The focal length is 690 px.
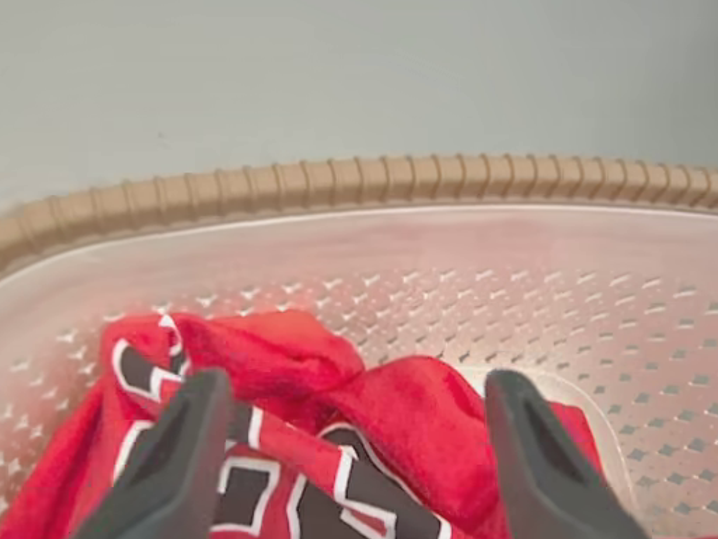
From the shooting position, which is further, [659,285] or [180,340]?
[659,285]

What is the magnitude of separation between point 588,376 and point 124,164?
0.769 feet

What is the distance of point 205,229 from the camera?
0.559ft

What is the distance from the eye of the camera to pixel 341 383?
221 mm

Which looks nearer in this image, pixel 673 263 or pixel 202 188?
pixel 202 188

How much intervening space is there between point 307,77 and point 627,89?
0.191 meters

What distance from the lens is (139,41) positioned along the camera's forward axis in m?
0.357

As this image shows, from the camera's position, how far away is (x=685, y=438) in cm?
26.3

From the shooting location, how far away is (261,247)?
185mm

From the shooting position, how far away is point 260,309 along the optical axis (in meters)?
0.216

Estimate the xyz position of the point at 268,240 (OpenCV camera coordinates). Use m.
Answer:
(-0.023, -0.007, 0.183)

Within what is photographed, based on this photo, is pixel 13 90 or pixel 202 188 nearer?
pixel 202 188

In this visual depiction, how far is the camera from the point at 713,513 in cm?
25.5

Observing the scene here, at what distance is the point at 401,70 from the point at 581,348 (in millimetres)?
190

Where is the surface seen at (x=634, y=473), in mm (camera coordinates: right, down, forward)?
(122, 90, 288)

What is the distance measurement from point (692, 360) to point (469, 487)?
0.117m

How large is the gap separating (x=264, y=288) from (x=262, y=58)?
0.200 metres

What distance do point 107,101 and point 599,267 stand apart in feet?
0.808

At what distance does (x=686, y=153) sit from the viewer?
1.323ft

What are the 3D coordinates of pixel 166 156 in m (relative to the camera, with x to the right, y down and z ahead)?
(-0.092, -0.054, 0.338)

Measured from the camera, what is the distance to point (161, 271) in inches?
7.11

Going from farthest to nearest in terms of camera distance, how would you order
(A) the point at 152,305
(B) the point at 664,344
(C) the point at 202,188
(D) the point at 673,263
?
(B) the point at 664,344 > (D) the point at 673,263 > (A) the point at 152,305 > (C) the point at 202,188

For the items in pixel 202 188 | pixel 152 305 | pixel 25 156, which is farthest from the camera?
pixel 25 156
